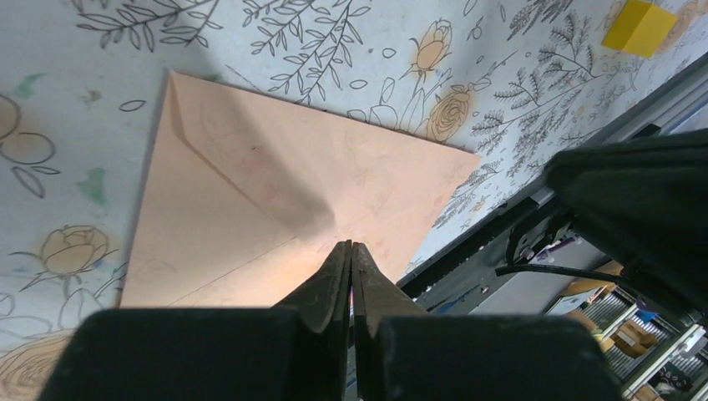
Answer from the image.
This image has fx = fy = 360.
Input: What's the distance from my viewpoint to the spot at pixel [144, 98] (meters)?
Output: Roughly 0.094m
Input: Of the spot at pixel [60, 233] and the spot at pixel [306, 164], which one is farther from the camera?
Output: The spot at pixel [306, 164]
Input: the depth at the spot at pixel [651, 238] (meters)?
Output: Roughly 0.126m
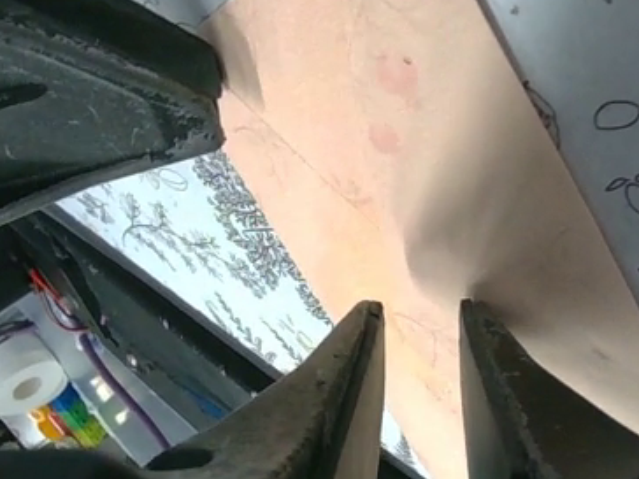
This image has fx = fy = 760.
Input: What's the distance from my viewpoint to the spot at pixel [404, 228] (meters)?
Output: Roughly 0.160m
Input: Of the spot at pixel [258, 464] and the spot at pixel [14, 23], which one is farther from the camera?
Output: The spot at pixel [14, 23]
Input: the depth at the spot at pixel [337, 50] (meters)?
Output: Roughly 0.142m
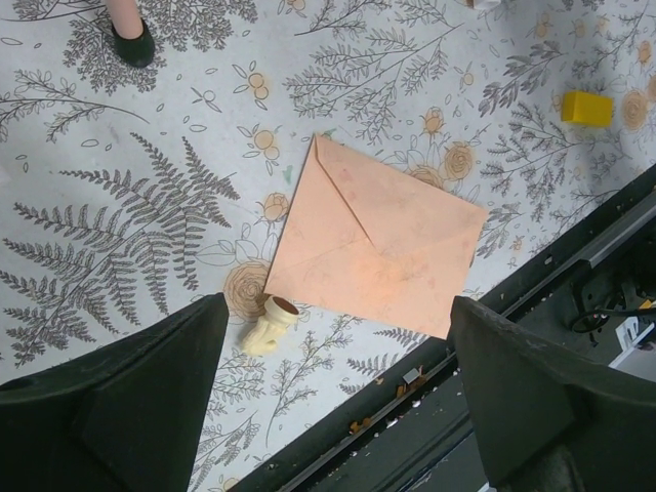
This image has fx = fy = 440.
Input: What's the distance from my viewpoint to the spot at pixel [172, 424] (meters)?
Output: Roughly 0.106m
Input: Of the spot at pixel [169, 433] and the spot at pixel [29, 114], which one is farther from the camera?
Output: The spot at pixel [29, 114]
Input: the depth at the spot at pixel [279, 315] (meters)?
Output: Roughly 0.282m
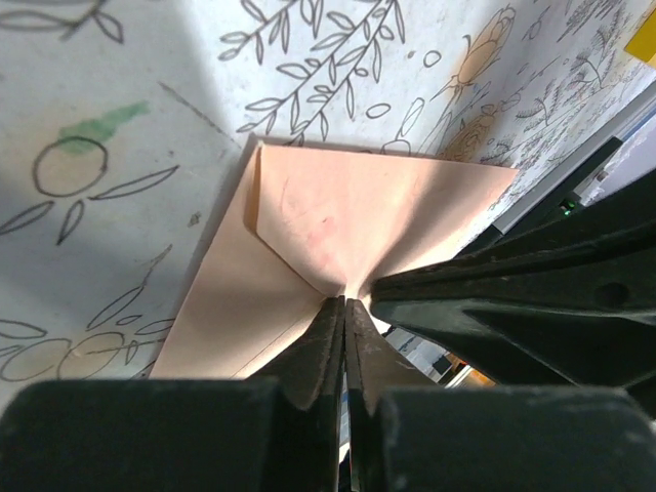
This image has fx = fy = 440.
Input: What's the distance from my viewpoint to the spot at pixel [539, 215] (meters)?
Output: Roughly 0.332m
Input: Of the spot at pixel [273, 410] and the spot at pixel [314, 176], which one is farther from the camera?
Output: The spot at pixel [314, 176]
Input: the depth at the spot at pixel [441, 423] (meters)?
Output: Roughly 0.031m
